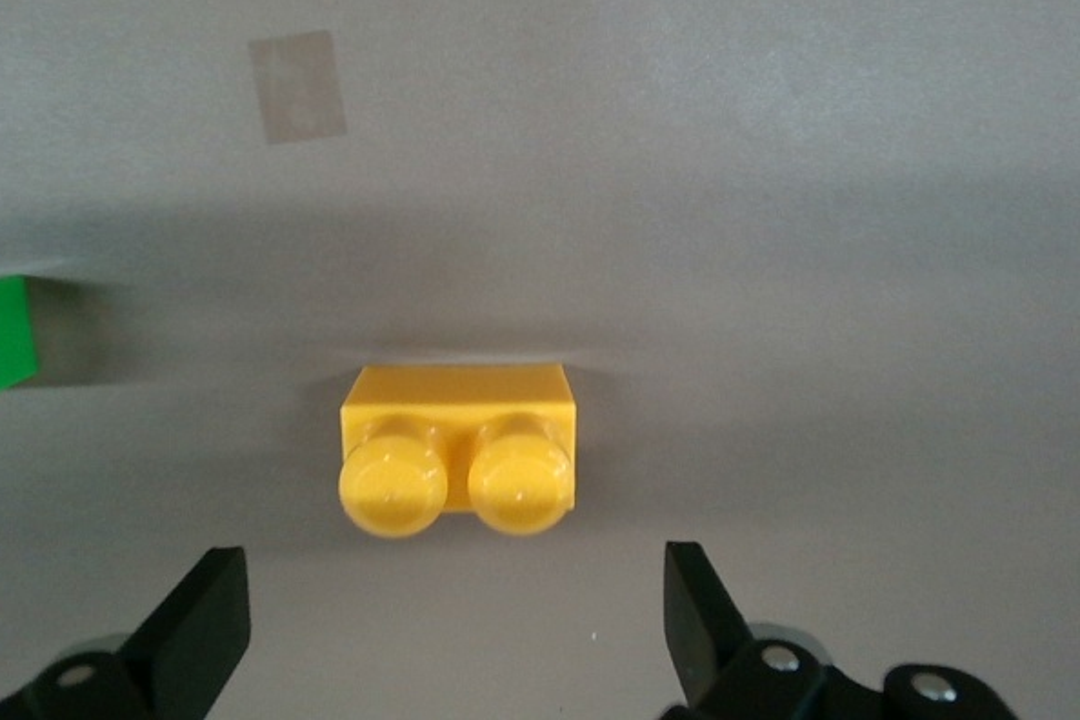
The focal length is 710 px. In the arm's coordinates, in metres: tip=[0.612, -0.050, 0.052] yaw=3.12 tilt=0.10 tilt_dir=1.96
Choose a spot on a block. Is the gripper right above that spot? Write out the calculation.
Block: pixel (455, 439)
Where the gripper would land: (461, 504)
Error right in the image ≈ 0.000 m
Error up in the image ≈ 0.018 m
Image right, in the arm's axes = (cos(yaw), sin(yaw)) = (cos(3.12), sin(3.12)) = (-1.000, 0.022)
Image up, in the arm's axes = (-sin(yaw), cos(yaw)) = (-0.022, -1.000)
Move = error right · image right + error up · image up = 0.000 · (-1.000, 0.022) + 0.018 · (-0.022, -1.000) = (0.000, -0.018) m
Target = tip + move = (0.612, -0.050) + (0.000, -0.018) = (0.612, -0.068) m
Length of the move = √(0.000² + (-0.018)²) = 0.018 m
Lined up (within 0.02 m)? 0.018 < 0.02, so yes
